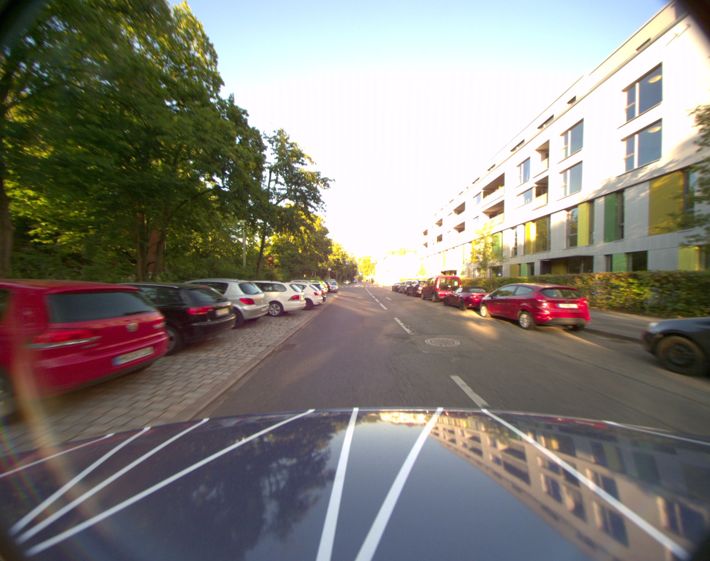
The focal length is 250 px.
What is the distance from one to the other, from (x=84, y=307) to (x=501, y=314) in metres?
10.4

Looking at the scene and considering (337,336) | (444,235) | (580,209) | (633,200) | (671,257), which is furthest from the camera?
(444,235)

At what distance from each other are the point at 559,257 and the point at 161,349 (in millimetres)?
24321

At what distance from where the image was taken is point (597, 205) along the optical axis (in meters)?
16.1

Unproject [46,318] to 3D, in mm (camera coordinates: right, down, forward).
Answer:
(-3320, 383, 2671)

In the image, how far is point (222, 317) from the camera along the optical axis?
5.91 metres

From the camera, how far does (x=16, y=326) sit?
2589mm

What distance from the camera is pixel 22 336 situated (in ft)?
8.41

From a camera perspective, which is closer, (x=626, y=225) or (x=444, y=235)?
(x=626, y=225)

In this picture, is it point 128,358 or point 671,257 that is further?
point 671,257

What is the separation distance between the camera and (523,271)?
23358 mm

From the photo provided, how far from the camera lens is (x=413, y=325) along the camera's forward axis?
901 cm

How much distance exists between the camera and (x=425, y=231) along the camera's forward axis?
5749 centimetres

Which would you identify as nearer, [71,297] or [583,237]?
[71,297]

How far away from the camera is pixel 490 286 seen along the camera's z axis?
21.5 m

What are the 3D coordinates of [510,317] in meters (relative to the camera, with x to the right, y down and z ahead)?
(5.23, 1.16, 8.44)

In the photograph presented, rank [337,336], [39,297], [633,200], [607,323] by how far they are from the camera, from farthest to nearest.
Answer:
[633,200] > [607,323] > [337,336] > [39,297]

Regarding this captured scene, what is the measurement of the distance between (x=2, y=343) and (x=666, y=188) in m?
22.3

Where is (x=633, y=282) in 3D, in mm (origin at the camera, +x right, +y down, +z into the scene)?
(11711, -56, 10515)

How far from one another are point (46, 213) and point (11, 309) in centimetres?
1750

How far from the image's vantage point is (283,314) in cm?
1020

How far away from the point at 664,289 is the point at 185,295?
1542cm

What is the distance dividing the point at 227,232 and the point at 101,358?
135 ft
